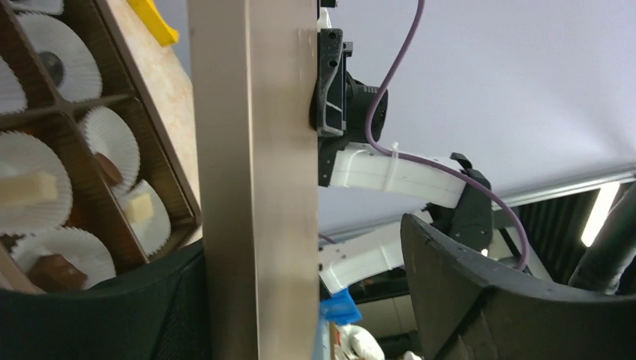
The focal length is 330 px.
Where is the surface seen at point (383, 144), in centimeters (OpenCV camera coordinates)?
(13.9, -8.3, 75.2)

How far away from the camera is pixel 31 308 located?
0.044 meters

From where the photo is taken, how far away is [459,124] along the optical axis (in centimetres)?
73.3

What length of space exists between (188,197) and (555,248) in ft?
13.258

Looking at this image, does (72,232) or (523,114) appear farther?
(523,114)

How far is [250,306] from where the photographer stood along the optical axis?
94mm

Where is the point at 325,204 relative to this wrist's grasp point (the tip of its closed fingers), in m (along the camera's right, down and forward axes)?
(0.005, 0.047, 0.736)

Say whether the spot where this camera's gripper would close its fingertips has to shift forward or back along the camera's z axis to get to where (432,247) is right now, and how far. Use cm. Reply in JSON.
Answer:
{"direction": "back", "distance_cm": 4.4}

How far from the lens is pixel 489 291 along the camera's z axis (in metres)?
0.069

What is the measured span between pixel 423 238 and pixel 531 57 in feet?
2.300

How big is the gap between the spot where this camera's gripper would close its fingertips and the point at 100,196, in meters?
0.225

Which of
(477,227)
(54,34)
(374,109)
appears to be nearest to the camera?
(54,34)

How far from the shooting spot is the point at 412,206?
901 millimetres

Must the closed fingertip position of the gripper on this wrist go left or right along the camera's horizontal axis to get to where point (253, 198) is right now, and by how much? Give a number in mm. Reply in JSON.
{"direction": "left", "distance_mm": 19}

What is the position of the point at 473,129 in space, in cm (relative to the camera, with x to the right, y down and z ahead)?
(34.6, -11.7, 74.3)

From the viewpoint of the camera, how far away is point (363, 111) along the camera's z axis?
39.4cm

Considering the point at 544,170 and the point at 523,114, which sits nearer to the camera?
the point at 523,114

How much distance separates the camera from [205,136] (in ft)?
0.280

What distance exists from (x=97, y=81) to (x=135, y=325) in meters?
0.340

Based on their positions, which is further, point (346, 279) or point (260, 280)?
point (346, 279)

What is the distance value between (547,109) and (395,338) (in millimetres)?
4233

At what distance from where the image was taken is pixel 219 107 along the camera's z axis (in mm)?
84

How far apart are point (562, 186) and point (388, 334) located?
3928 millimetres

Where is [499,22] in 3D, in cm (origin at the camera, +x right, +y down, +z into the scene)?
(32.6, -29.2, 59.6)

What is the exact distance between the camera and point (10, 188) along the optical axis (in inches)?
8.85

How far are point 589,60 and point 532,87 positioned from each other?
0.111m

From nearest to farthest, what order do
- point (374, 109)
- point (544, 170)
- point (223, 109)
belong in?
1. point (223, 109)
2. point (374, 109)
3. point (544, 170)
